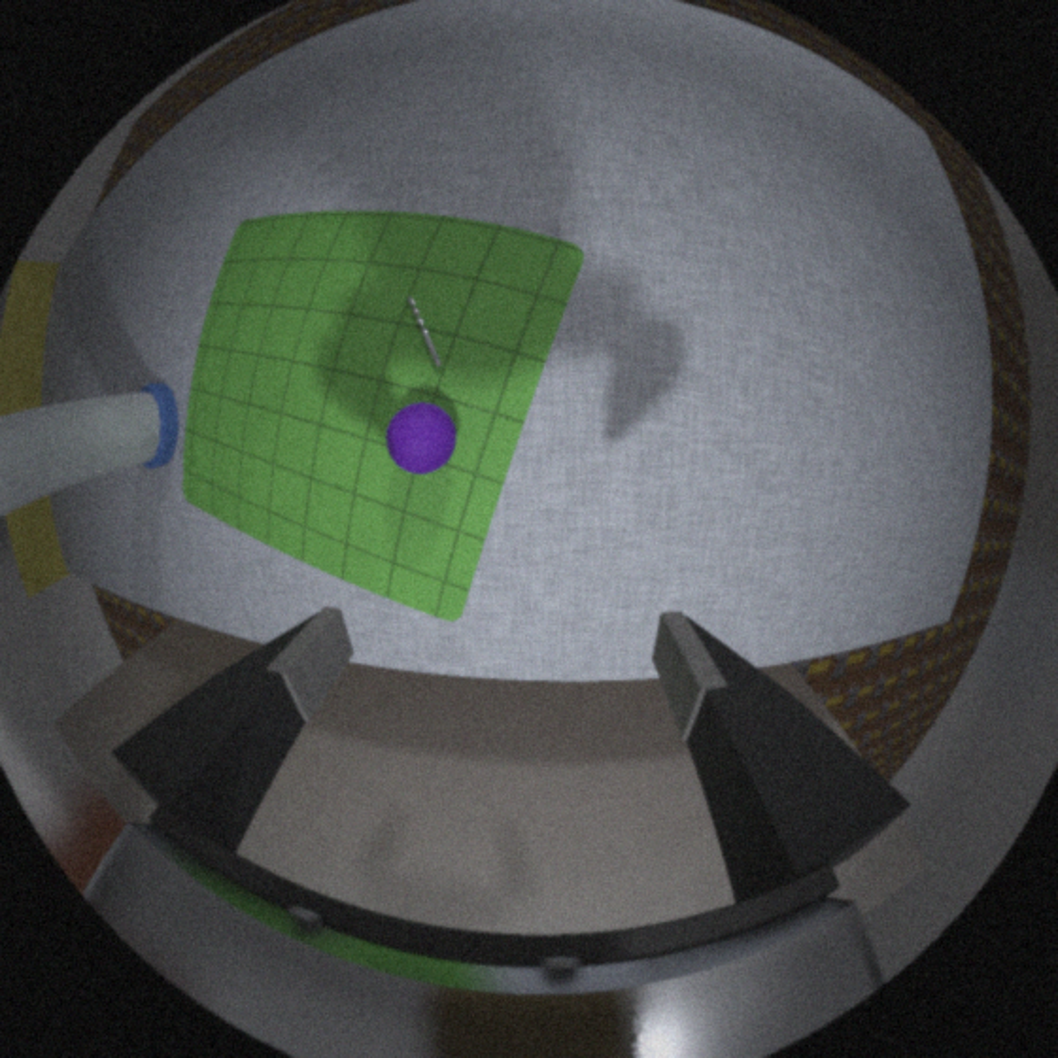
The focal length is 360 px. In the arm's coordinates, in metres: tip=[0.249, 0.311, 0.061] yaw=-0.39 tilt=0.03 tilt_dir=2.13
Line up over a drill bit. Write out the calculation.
Drill bit: pixel (426, 333)
Going straight down, the gripper lands at: (523, 516)
Gap right in the image ≈ -0.059 m
Gap up in the image ≈ 0.124 m
Image right, in the arm's axes = (cos(yaw), sin(yaw)) = (cos(-0.39), sin(-0.39)) = (0.925, -0.380)
Image up, in the arm's axes = (-sin(yaw), cos(yaw)) = (0.380, 0.925)
Move = gap right × image right + gap up × image up = -0.059 × (0.925, -0.380) + 0.124 × (0.380, 0.925) = (-0.007, 0.137) m
Goal = tip + move = (0.249, 0.311) + (-0.007, 0.137) = (0.242, 0.448) m
Distance to move = √((-0.007)² + 0.137²) = 0.137 m
Lined up already (within 0.02 m)? 0.137 ≥ 0.02, so no
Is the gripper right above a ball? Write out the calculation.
Ball: pixel (420, 439)
Going straight down, the gripper lands at: (523, 516)
Gap right in the image ≈ -0.051 m
Gap up in the image ≈ 0.056 m
Image right, in the arm's axes = (cos(yaw), sin(yaw)) = (cos(-0.39), sin(-0.39)) = (0.925, -0.380)
Image up, in the arm's axes = (-sin(yaw), cos(yaw)) = (0.380, 0.925)
Move = gap right × image right + gap up × image up = -0.051 × (0.925, -0.380) + 0.056 × (0.380, 0.925) = (-0.026, 0.071) m
Goal = tip + move = (0.249, 0.311) + (-0.026, 0.071) = (0.223, 0.382) m
Distance to move = √((-0.026)² + 0.071²) = 0.076 m
Lined up (within 0.02 m)? 0.076 ≥ 0.02, so no
